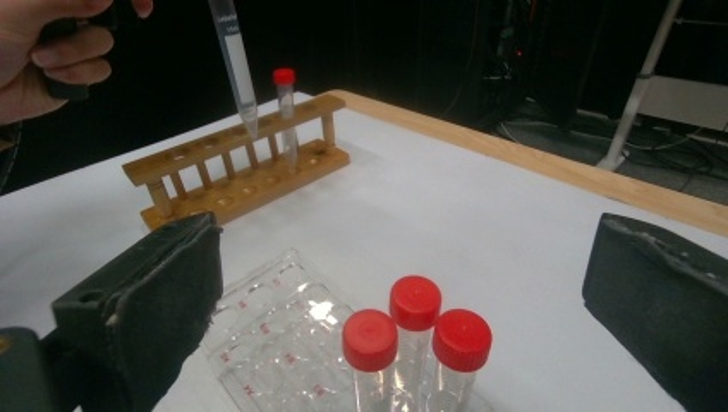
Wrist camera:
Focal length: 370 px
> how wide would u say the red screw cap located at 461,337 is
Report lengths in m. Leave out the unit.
0.020
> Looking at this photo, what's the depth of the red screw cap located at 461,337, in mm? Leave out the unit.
134
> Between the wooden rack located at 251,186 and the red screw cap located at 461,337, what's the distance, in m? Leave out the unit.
0.344
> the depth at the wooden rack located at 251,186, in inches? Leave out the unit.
16.9
